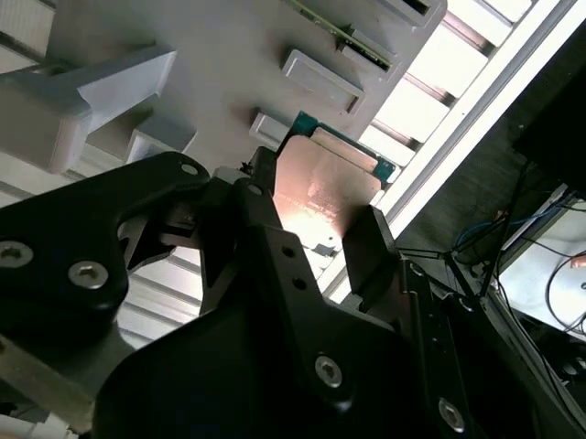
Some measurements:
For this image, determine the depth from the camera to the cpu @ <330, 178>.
Approximately 143 millimeters.

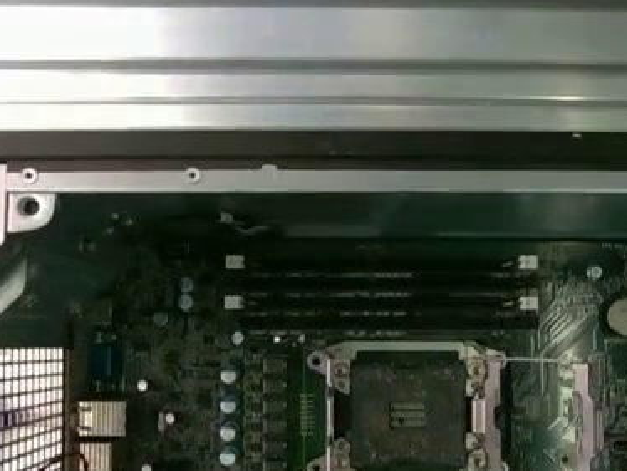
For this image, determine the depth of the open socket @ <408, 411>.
Approximately 333 millimeters.

